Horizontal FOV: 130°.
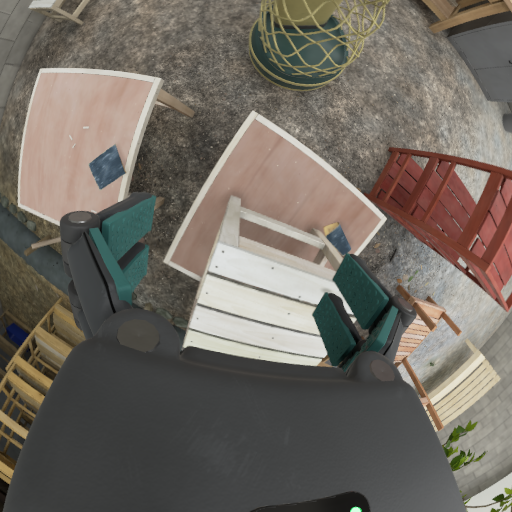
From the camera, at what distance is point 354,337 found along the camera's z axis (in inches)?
4.27

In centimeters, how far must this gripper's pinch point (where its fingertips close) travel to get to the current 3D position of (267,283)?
28.1

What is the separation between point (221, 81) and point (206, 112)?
216 mm

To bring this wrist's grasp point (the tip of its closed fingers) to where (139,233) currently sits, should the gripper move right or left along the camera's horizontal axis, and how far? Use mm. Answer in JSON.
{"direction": "left", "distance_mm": 49}

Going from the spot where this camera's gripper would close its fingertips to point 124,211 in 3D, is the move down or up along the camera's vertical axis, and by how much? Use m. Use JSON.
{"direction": "up", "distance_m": 0.022}

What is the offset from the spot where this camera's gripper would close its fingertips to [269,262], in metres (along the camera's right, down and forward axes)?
(0.030, 0.007, 0.256)

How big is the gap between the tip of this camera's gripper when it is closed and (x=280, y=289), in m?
0.294

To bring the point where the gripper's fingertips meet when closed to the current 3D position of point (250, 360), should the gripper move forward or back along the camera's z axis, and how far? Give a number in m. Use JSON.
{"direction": "back", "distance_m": 0.085}

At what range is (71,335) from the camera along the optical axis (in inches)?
66.78

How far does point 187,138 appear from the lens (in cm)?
118.1

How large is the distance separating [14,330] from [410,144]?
15.732 feet

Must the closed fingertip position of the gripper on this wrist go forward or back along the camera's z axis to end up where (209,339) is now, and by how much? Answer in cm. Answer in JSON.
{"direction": "forward", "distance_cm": 33.8}

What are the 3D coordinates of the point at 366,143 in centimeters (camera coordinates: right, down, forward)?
(72.6, -73.9, 122.8)

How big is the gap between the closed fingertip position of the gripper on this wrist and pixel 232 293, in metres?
0.292

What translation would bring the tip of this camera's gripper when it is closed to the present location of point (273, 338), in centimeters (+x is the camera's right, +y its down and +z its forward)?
(4.6, 17.8, 34.4)

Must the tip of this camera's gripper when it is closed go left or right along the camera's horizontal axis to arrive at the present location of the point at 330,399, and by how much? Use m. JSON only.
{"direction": "right", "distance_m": 0.020}

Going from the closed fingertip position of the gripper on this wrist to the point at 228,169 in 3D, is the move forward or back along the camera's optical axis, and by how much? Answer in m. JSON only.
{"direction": "forward", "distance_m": 0.552}

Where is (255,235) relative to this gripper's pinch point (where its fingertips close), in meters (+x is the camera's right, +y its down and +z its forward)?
(0.005, -0.076, 0.661)

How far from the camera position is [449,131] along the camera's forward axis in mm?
1138

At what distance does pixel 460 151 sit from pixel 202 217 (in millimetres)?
2130
